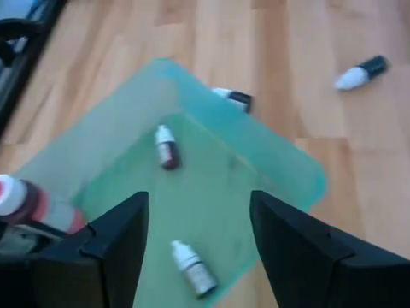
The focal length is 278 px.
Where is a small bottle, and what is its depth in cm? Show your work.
Pixel: (192, 265)
Edges: (182, 273), (201, 261)
Apparent size = √((201 − 182)² + (273 − 261)²) = 22 px
Physical size ≈ 1.9 cm
Depth = focal length × physical size / apparent size = 278 × 1.9 / 22 = 24.0 cm
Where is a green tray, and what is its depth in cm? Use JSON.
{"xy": [290, 163], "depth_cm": 19.8}
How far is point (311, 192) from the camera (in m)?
0.188
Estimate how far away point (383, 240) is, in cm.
20.5
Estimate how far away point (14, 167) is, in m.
0.334
